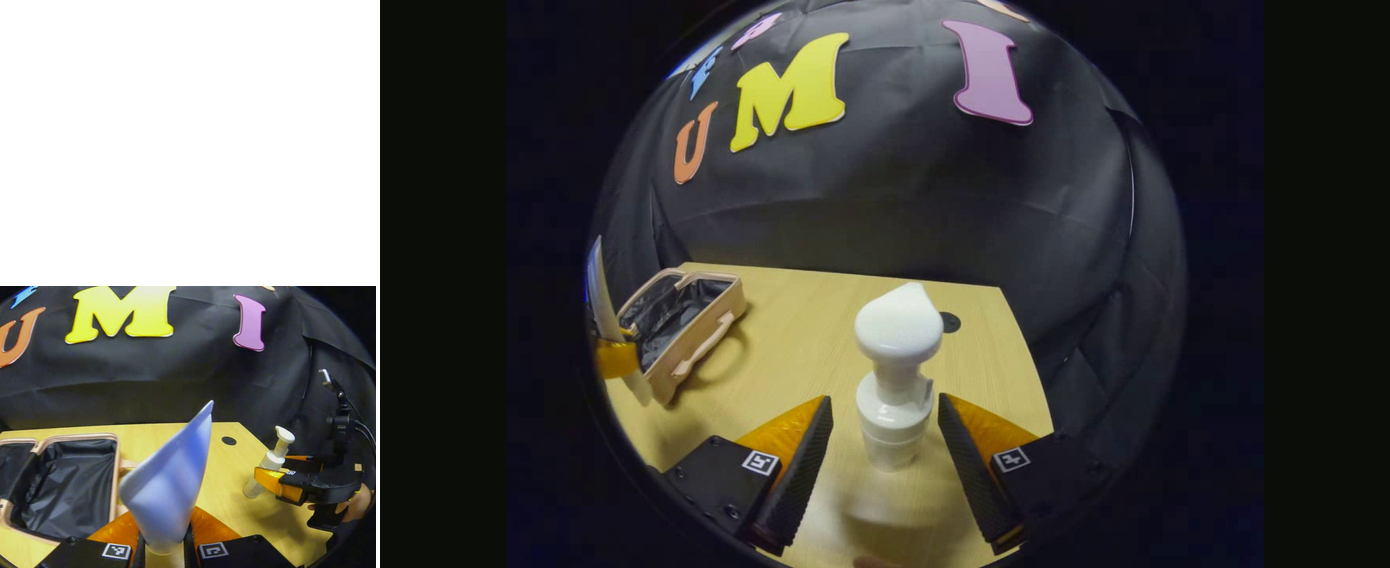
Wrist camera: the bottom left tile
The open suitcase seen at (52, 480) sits 21.9 centimeters from the camera.
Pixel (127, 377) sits 41.0 centimeters from the camera.
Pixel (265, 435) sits 69.9 centimeters from the camera.
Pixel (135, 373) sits 41.1 centimeters from the camera.
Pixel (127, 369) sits 39.8 centimeters from the camera.
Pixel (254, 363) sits 50.5 centimeters from the camera.
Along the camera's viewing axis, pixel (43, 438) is 34.0 centimeters out.
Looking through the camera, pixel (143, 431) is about 47.7 centimeters away.
